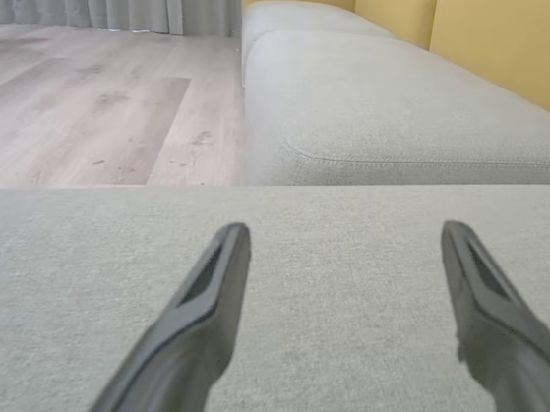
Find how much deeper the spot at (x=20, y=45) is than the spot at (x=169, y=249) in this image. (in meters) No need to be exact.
Behind the spot at (x=169, y=249), at a greater camera distance, sits the spot at (x=20, y=45), by 2.5 m.

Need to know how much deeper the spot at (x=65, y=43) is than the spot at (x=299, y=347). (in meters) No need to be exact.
From the viewpoint, the spot at (x=65, y=43) is farther than the spot at (x=299, y=347) by approximately 2.7 m.

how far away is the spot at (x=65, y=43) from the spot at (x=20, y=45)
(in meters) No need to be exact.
The direct distance between the spot at (x=20, y=45) and the spot at (x=65, y=43) works out to 0.2 m.

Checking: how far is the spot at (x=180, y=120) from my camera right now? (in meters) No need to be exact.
The estimated depth of the spot at (x=180, y=120) from the camera is 1.8 m.

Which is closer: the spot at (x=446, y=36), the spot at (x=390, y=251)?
Looking at the spot at (x=446, y=36) and the spot at (x=390, y=251), the camera sits closer to the spot at (x=390, y=251).

